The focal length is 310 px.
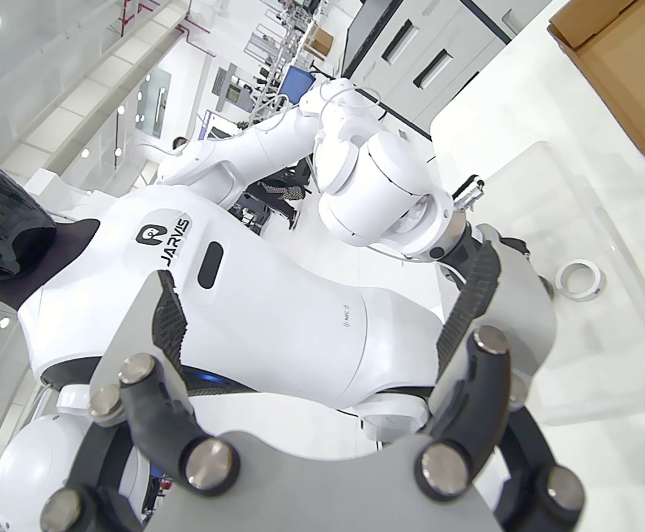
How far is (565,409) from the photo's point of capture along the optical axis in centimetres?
32.7

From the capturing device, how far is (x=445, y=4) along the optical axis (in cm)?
71.8

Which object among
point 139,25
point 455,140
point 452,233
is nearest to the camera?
point 452,233

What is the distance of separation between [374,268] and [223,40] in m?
5.50

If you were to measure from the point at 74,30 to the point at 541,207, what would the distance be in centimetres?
640.9

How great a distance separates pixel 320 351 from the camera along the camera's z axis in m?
0.47

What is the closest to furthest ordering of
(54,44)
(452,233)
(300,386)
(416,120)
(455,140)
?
(452,233), (300,386), (455,140), (416,120), (54,44)

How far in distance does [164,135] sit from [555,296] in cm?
652.2

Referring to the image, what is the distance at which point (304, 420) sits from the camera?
6.733ft

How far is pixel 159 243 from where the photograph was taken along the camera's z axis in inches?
14.53

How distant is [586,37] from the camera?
1.397ft

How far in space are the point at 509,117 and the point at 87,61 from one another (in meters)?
6.62

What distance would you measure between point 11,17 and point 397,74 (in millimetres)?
5305

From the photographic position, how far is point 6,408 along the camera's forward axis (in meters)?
4.29

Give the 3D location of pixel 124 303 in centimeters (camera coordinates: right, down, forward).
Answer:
(-22.4, 4.3, 35.0)

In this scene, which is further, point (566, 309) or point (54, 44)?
point (54, 44)

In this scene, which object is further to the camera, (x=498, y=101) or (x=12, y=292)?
(x=498, y=101)

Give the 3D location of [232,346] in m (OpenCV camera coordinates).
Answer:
(-0.119, 0.104, 0.403)

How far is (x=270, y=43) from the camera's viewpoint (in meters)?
4.45

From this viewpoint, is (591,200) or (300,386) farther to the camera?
(300,386)

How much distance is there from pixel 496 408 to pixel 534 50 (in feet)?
2.41

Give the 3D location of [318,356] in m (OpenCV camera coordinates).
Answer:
(-0.012, 0.135, 0.466)

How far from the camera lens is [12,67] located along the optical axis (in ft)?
12.13
